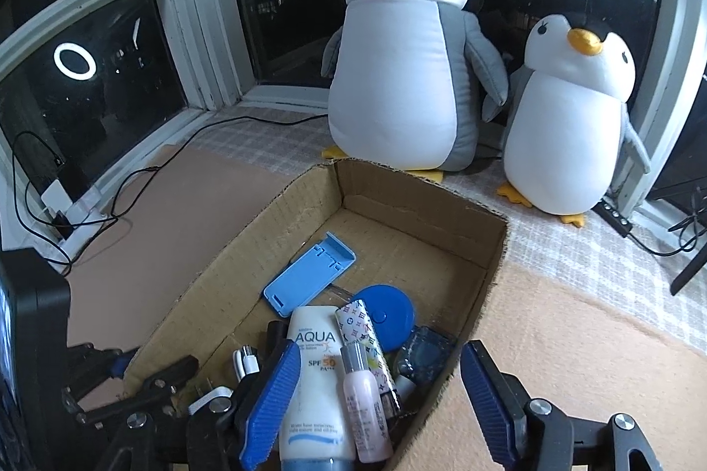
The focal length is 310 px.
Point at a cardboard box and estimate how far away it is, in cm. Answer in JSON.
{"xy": [417, 237], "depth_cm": 27.1}
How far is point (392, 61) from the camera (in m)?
0.233
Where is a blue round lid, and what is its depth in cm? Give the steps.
Location: (390, 309)
Opposite edges: (374, 285), (405, 341)
Span in pixels = sqrt((405 - 374)**2 + (341 - 285)**2) = 64 px
Actual span ~ 4.7 cm
Distance = focal length * actual span / span in pixels = 310 * 4.7 / 64 = 22.8 cm
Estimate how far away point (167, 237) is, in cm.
30.3
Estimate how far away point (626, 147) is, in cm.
21.0
